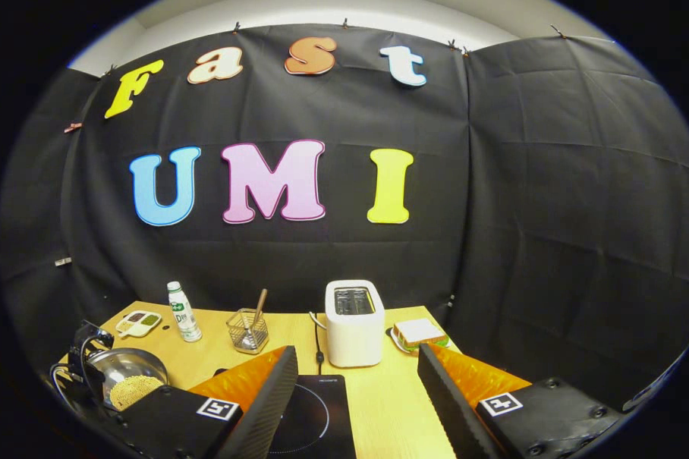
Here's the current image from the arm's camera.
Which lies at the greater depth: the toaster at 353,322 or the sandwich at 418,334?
The sandwich is further away.

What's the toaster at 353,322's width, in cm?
It's about 11.9 cm across.

